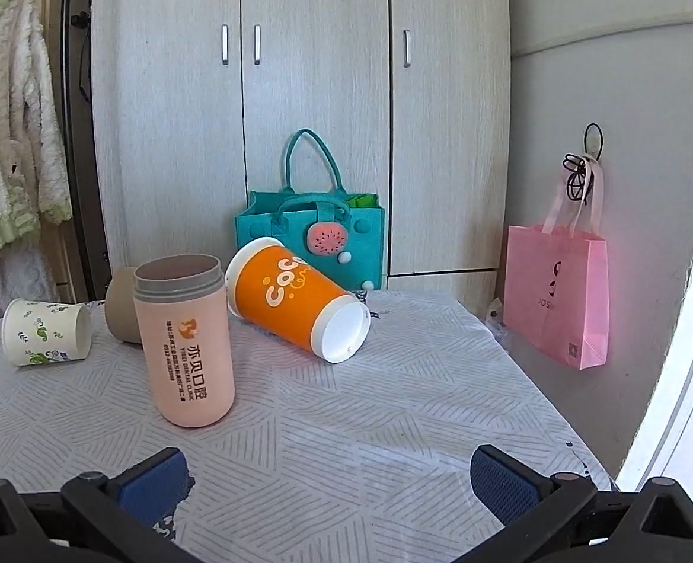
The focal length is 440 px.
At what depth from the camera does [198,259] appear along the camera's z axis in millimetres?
296

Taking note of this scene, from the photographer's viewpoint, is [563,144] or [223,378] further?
[563,144]

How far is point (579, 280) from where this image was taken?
79.1cm

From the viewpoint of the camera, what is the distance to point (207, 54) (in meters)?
0.89

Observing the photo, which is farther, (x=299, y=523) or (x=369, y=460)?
(x=369, y=460)

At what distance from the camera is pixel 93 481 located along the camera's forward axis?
0.08 metres

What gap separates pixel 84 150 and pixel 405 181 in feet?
2.68

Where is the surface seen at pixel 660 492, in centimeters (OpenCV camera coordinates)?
(6.9, 4.1, 6.9)

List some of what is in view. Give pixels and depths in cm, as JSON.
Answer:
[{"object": "wardrobe", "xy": [297, 104], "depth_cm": 98.0}]

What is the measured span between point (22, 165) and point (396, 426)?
93.2cm

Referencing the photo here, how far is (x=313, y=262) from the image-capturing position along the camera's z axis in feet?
2.97

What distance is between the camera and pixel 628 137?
28.20 inches

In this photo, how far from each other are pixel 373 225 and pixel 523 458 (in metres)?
0.67

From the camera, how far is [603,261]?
2.471 ft

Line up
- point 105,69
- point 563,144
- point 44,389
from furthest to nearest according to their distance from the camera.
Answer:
point 563,144
point 105,69
point 44,389

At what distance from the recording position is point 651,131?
0.65m

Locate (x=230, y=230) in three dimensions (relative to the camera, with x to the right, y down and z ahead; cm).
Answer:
(-27.5, -12.7, 103.3)

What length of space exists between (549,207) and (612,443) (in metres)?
0.58
